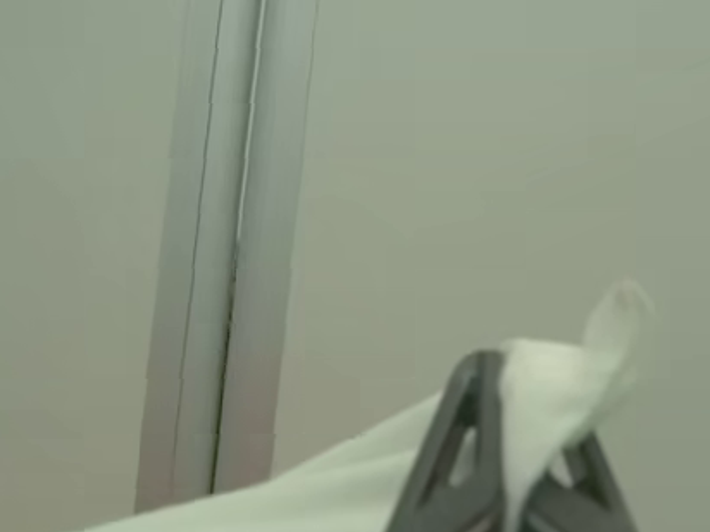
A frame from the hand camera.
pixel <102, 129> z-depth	52cm
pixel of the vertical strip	<233, 107>
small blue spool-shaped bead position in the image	Not in the image
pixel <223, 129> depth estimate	50cm
